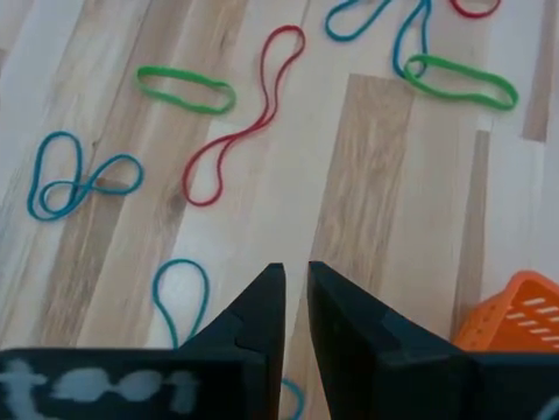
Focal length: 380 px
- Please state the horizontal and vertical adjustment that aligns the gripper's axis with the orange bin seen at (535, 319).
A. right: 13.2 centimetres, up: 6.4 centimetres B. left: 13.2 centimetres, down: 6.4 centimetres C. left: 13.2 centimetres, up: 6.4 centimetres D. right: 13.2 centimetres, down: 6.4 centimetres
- D.
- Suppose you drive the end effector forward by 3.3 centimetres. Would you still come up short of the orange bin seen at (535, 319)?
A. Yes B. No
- A.
